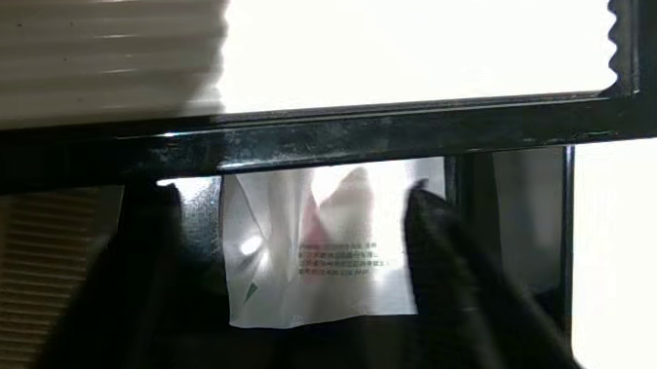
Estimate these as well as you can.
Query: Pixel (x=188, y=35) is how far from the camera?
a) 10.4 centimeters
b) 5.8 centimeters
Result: a) 10.4 centimeters
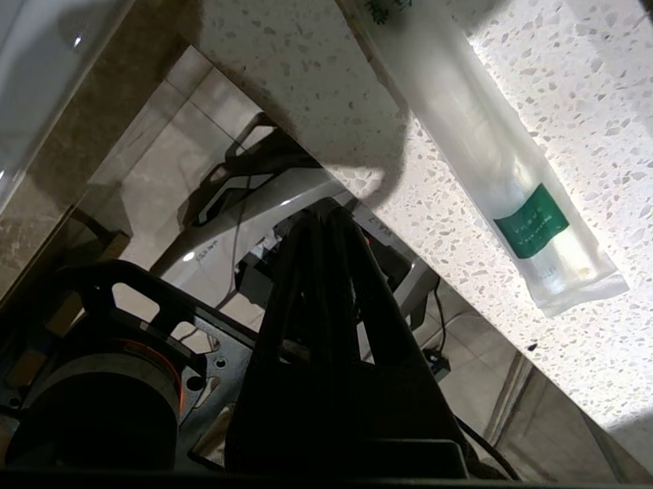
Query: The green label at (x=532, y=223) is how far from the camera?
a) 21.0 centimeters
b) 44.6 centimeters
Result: a) 21.0 centimeters
